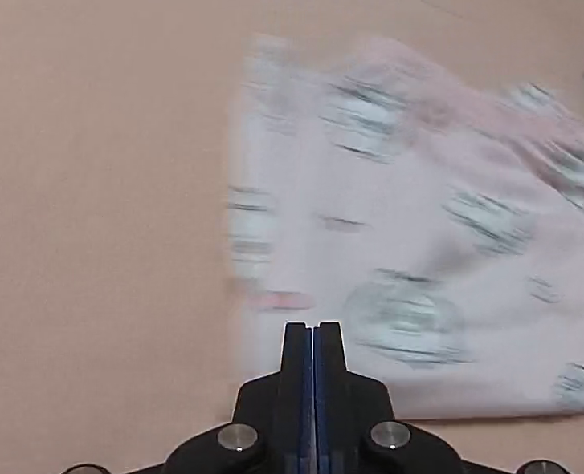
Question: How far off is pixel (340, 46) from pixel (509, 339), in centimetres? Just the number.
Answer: 17.4

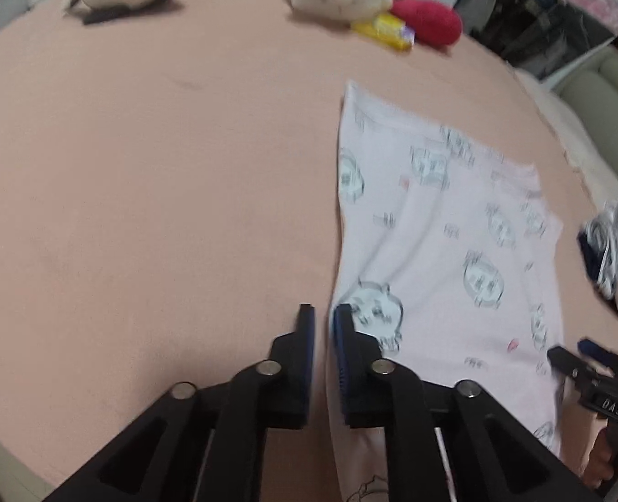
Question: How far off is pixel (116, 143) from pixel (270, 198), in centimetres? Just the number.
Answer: 11.6

